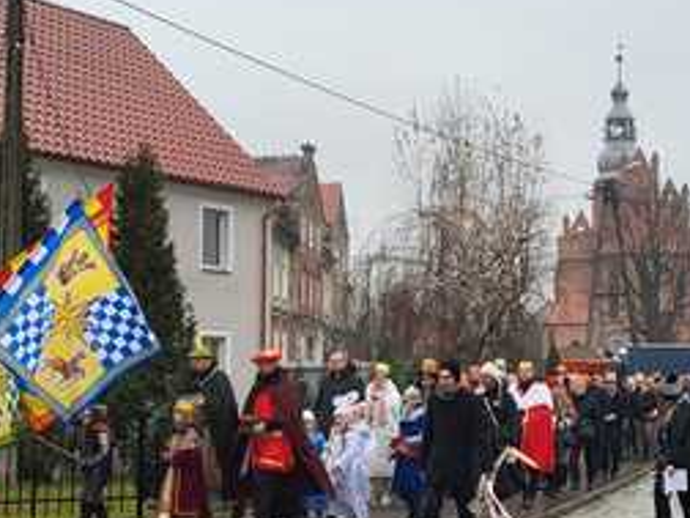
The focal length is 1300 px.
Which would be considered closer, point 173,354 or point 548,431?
point 548,431

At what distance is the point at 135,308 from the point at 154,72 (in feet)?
64.9

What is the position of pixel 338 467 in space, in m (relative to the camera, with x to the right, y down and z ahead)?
(-0.07, 2.26, 14.08)

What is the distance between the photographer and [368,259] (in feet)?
125

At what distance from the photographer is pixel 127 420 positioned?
22.9 meters

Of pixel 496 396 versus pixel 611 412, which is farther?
pixel 611 412

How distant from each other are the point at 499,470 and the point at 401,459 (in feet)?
5.20

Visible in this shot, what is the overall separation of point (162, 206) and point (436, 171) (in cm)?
1154

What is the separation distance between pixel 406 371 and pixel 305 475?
1490 centimetres

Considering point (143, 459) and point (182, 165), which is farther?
point (182, 165)

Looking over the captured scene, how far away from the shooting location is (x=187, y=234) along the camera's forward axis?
28.5 m

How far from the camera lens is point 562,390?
18.8 meters

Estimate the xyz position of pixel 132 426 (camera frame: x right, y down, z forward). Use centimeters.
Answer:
(-360, 285, 2244)

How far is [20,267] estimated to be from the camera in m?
13.6

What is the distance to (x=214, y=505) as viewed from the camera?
14626 millimetres

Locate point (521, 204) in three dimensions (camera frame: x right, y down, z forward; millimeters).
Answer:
(4745, -1470, 34532)

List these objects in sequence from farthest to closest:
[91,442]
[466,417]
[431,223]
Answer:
[431,223]
[91,442]
[466,417]

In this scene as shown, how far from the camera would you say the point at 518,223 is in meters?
34.0

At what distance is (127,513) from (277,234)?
124ft

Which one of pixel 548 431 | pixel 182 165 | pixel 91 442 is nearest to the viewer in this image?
pixel 91 442

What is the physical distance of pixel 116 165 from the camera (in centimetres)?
2695

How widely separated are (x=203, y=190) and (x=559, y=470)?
13171mm

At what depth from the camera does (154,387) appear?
2379 cm
